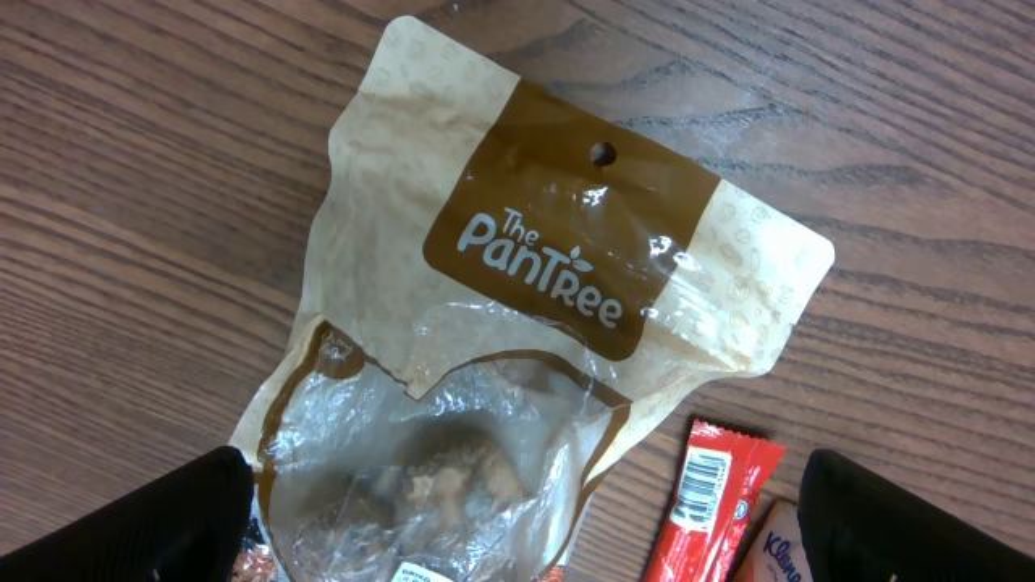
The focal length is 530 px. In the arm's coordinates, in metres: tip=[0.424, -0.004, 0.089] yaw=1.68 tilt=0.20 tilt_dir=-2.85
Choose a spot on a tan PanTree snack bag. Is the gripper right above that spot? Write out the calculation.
Tan PanTree snack bag: pixel (552, 277)
Going straight down, the gripper lands at: (523, 347)
Gap right in the picture ≈ 0.007 m
Gap up in the picture ≈ 0.021 m
Picture right, in the arm's axes = (cos(yaw), sin(yaw)) = (cos(1.68), sin(1.68)) = (-0.109, 0.994)
Picture up, in the arm's axes = (-sin(yaw), cos(yaw)) = (-0.994, -0.109)
Move = gap right · picture right + gap up · picture up = 0.007 · (-0.109, 0.994) + 0.021 · (-0.994, -0.109) = (-0.022, 0.005) m
Goal = tip + move = (0.424, -0.004) + (-0.022, 0.005) = (0.402, 0.001) m
Distance to move = √((-0.022)² + 0.005²) = 0.023 m
Lined up (within 0.02 m)? 0.023 ≥ 0.02, so no
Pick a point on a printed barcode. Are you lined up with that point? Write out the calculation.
Printed barcode: pixel (705, 468)
Going straight down, the gripper lands at: (523, 347)
Gap right in the picture ≈ 0.066 m
Gap up in the picture ≈ -0.052 m
Picture right, in the arm's axes = (cos(yaw), sin(yaw)) = (cos(1.68), sin(1.68)) = (-0.109, 0.994)
Picture up, in the arm's axes = (-sin(yaw), cos(yaw)) = (-0.994, -0.109)
Move = gap right · picture right + gap up · picture up = 0.066 · (-0.109, 0.994) + (-0.052) · (-0.994, -0.109) = (0.044, 0.071) m
Goal = tip + move = (0.424, -0.004) + (0.044, 0.071) = (0.468, 0.067) m
Distance to move = √(0.044² + 0.071²) = 0.084 m
Lined up (within 0.02 m)? 0.084 ≥ 0.02, so no
